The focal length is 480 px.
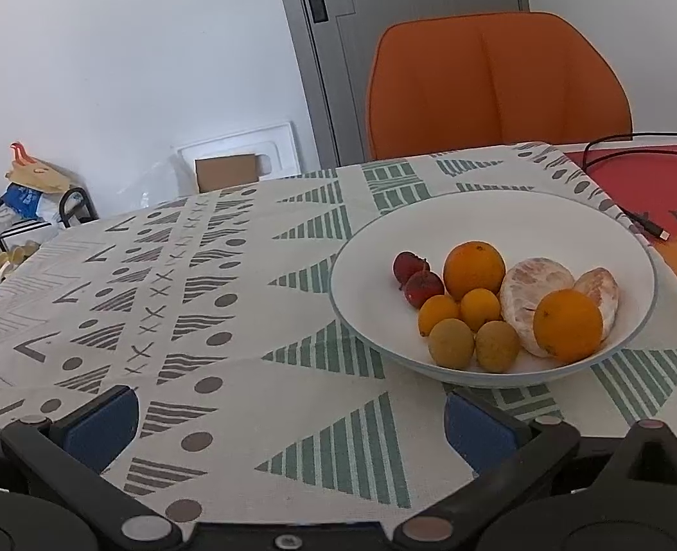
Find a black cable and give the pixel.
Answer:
(647, 224)

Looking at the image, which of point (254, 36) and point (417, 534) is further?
point (254, 36)

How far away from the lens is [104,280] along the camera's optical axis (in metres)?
0.443

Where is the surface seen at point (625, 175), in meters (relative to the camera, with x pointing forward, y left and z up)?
(0.457, -0.323, 0.109)

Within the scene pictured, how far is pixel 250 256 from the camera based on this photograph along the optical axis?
0.426 metres

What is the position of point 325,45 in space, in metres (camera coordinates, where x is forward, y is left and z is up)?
(1.586, 0.031, 0.822)

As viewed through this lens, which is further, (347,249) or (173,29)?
(173,29)

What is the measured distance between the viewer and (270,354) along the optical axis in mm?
308

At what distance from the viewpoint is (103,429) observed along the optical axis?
10.1cm

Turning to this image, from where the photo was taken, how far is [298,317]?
0.336 m

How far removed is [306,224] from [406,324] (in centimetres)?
19.5

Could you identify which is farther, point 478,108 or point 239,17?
point 239,17

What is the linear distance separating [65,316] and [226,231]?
0.602ft

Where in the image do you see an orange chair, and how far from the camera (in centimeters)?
(499, 88), 78.3 centimeters

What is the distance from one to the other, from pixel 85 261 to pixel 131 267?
0.093 meters

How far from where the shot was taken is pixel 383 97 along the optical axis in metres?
0.741

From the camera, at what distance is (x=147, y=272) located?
435 millimetres

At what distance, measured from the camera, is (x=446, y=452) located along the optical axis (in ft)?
0.724

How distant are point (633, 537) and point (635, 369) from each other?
0.746 ft
